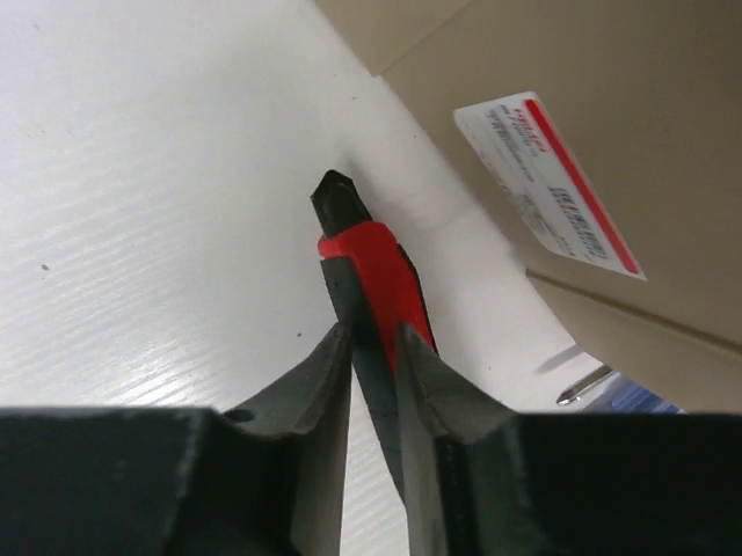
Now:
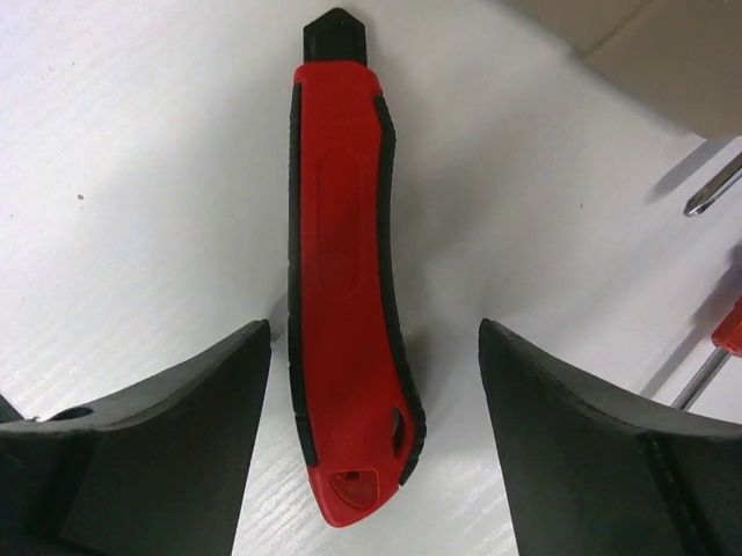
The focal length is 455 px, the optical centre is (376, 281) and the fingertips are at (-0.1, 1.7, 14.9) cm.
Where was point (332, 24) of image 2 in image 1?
[335, 187]
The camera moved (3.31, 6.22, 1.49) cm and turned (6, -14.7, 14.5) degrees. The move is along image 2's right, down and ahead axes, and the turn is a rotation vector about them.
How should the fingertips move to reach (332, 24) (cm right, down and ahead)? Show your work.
Same point in image 1: (335, 187)
Lens distortion: small
Without the rotation = (335, 187) rotated by (-6, 14.7, -14.5) degrees = (435, 234)
Shift in y = 234 - 24 = 210 px
Pixels from centre = 234 - 281 = -47 px
Depth = (focal length * move down - pixels from centre * move ahead) / shift = (455 * 6.22 - (-47) * 1.49) / 210 = (2830.1 - (-70.03)) / 210 = 2900.13 / 210 = 13.8 cm
Right of the camera = (x - centre x) * depth / focal length = (332 - 376) * 13.8 / 455 = -1.3 cm
Down from the camera = (y - centre y) * depth / focal length = (24 - 281) * 13.8 / 455 = -7.8 cm
Offset = (right, down, depth) - fingertips = (-1.3, -7.8, 13.8) - (-0.1, 1.7, 14.9) = (-1.2, -9.5, -1.1) cm
Between the fingers? no
